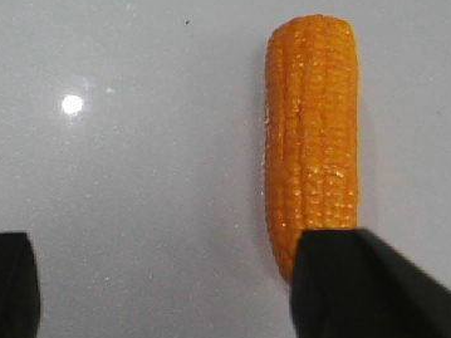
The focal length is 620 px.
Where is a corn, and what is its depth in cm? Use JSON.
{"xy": [310, 63], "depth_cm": 28.9}
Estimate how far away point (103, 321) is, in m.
0.281
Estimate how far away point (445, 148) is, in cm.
30.9
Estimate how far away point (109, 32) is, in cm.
36.1
